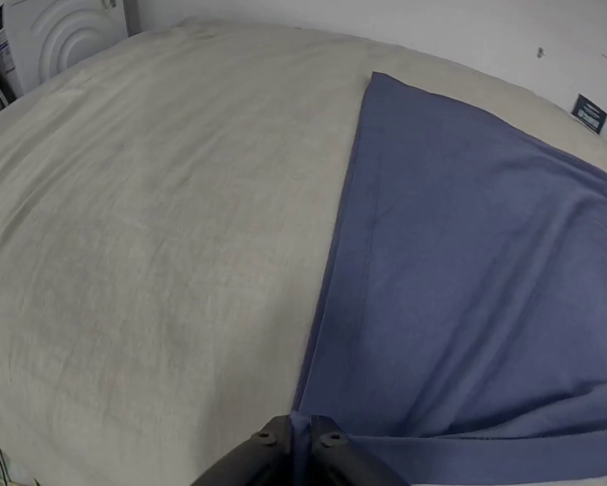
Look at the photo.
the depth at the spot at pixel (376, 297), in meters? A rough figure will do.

0.15 m

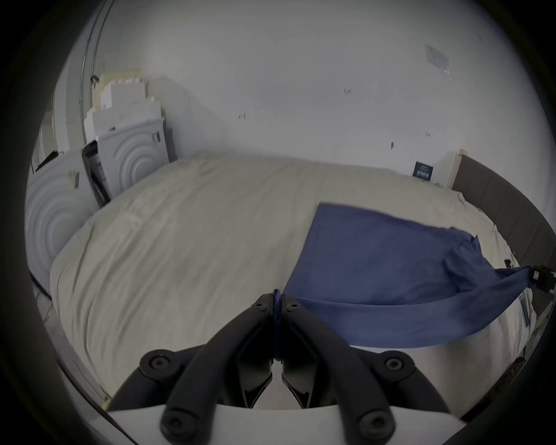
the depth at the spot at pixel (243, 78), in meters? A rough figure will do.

0.76 m

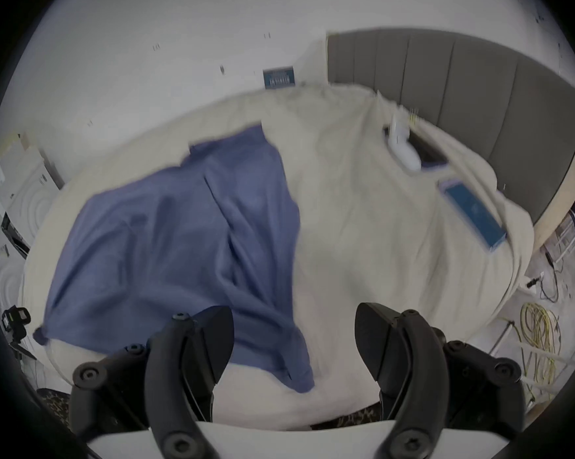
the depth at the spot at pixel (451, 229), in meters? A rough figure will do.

0.21 m

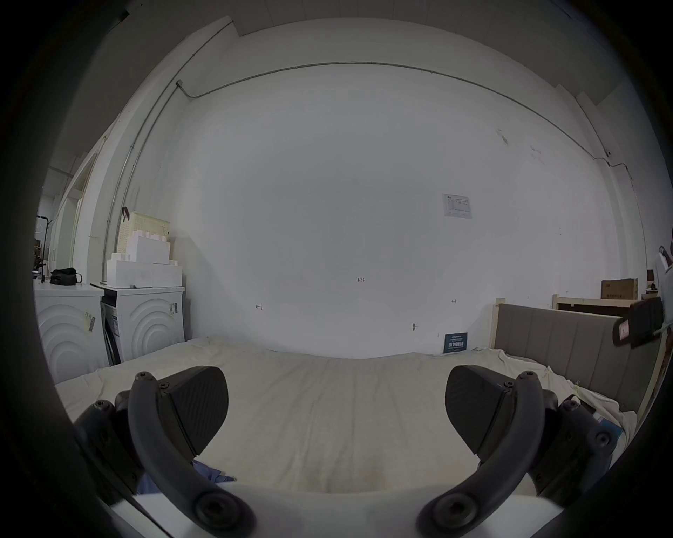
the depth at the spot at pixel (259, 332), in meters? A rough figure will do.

1.19 m

